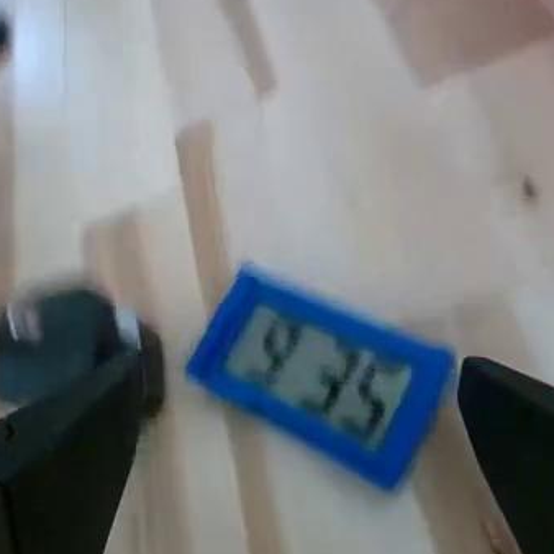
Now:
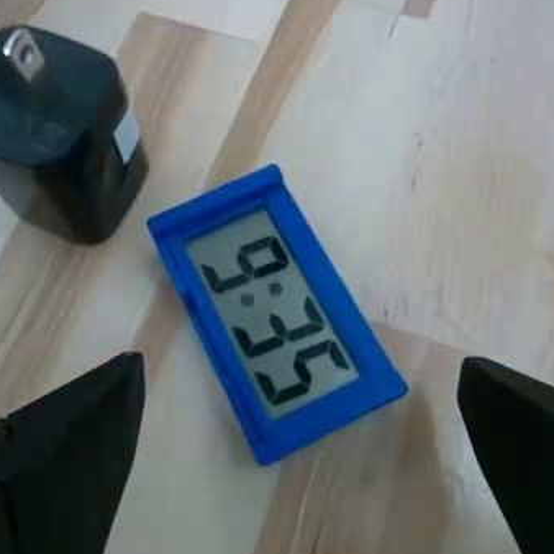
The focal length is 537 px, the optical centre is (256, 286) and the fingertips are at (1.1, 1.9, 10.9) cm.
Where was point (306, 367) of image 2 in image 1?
[371, 394]
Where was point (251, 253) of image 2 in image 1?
[273, 339]
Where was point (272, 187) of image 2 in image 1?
[254, 287]
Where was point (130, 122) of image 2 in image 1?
[124, 313]
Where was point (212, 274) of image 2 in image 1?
[256, 374]
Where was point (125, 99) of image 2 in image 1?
[110, 301]
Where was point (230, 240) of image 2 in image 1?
[251, 341]
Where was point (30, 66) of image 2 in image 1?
[32, 322]
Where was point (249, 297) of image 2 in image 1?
[295, 372]
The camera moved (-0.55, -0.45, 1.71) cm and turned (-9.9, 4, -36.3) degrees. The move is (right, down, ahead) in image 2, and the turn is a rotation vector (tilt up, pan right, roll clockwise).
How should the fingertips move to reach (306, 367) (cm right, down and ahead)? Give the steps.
Same point in image 1: (371, 394)
Lens distortion: small
Corrected for the turn = (371, 394) rotated by (9.9, -4, 36.3) degrees = (277, 339)
Parallax in x = 277 - 306 = -29 px
Pixels from centre = 277 - 256 = 21 px
Depth = (focal length * move right - pixels from centre * move ahead) / parallax = (537 * (-0.55) - 21 * 1.71) / (-29) = (-295.35 - 35.91) / (-29) = -331.26 / (-29) = 11.4 cm
Right of the camera = (x - centre x) * depth / focal length = (306 - 256) * 11.4 / 537 = 1.1 cm
Down from the camera = (y - centre y) * depth / focal length = (367 - 286) * 11.4 / 537 = 1.7 cm
Offset = (right, down, depth) - fingertips = (1.1, 1.7, 11.4) - (1.1, 1.9, 10.9) = (0.0, -0.2, 0.5) cm
Between the fingers? yes
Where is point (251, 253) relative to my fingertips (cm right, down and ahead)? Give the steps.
Same point in image 1: (273, 339)
Lens distortion: small
Corrected for the turn = (273, 339) rotated by (9.9, -4, 36.3) degrees = (232, 240)
Parallax in x = 232 - 251 = -19 px
Pixels from centre = 232 - 256 = -24 px
Depth = (focal length * move right - pixels from centre * move ahead) / parallax = (537 * (-0.55) - (-24) * 1.71) / (-19) = (-295.35 - (-41.04)) / (-19) = -254.31 / (-19) = 13.4 cm
Right of the camera = (x - centre x) * depth / focal length = (251 - 256) * 13.4 / 537 = -0.1 cm
Down from the camera = (y - centre y) * depth / focal length = (253 - 286) * 13.4 / 537 = -0.8 cm
Offset = (right, down, depth) - fingertips = (-0.1, -0.8, 13.4) - (1.1, 1.9, 10.9) = (-1.2, -2.7, 2.5) cm
Between the fingers? no
